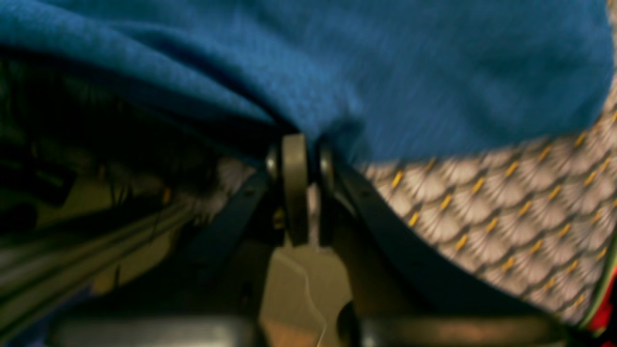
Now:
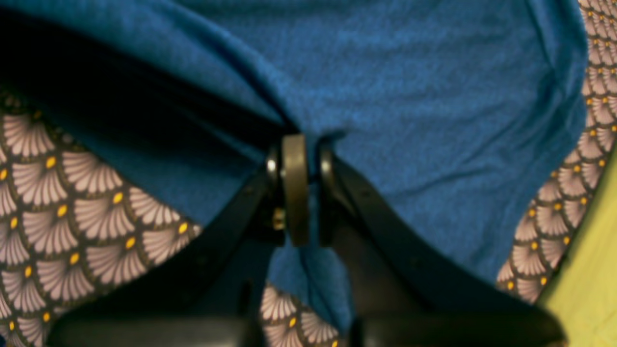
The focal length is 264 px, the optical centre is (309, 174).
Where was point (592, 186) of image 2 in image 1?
out of view
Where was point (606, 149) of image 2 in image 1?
out of view
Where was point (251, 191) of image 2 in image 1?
on the gripper
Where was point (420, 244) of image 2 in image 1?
on the gripper
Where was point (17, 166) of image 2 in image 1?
out of view
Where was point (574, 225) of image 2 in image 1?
out of view
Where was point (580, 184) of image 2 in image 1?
out of view
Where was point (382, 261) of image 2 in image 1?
on the gripper
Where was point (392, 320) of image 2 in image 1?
on the gripper
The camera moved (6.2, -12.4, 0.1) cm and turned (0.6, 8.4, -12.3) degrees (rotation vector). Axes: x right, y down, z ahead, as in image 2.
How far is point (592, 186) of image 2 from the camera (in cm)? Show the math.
In image 1: out of view, so can't triangulate
Depth by eye ≈ 23.5 cm
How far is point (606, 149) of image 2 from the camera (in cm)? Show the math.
In image 1: out of view, so can't triangulate
Depth by eye ≈ 23.7 cm
